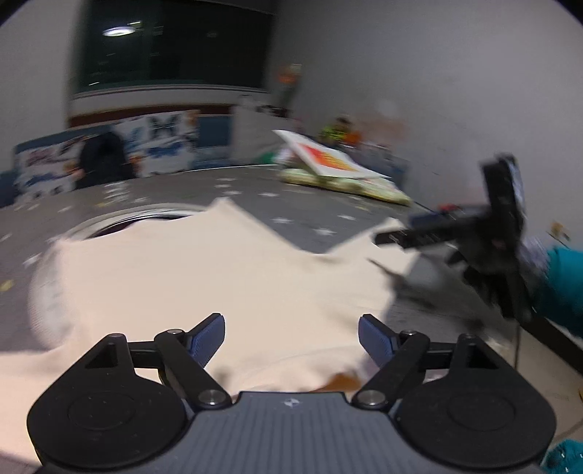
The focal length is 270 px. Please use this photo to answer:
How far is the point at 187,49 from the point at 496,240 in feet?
9.418

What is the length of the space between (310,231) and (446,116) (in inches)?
60.48

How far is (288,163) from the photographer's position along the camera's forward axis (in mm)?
735

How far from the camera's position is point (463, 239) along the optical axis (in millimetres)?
251

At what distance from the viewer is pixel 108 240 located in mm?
300

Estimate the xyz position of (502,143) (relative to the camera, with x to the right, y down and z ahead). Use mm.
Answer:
(1185, -615, 1089)

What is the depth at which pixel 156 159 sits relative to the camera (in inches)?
58.60

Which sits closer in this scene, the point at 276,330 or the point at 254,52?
the point at 276,330

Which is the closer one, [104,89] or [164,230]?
[164,230]

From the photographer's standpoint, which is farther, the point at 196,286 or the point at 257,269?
the point at 257,269

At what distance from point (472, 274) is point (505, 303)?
58 mm

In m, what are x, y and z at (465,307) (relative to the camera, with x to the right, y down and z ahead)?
(0.216, 0.069, 0.283)

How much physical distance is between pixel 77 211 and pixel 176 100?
7.249 ft

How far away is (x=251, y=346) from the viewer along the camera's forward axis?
0.679 feet

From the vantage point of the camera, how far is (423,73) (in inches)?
52.31

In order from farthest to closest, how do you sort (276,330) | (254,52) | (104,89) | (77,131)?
(254,52), (104,89), (77,131), (276,330)

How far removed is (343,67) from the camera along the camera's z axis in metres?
1.789

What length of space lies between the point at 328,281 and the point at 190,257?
0.530 ft

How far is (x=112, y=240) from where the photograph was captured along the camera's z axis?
0.300 metres

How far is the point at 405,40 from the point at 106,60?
2.460m

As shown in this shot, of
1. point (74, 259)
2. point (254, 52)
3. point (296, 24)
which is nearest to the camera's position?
point (74, 259)

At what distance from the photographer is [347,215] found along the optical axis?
0.479m

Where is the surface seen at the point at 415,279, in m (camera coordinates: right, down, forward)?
(0.158, 0.034, 0.324)
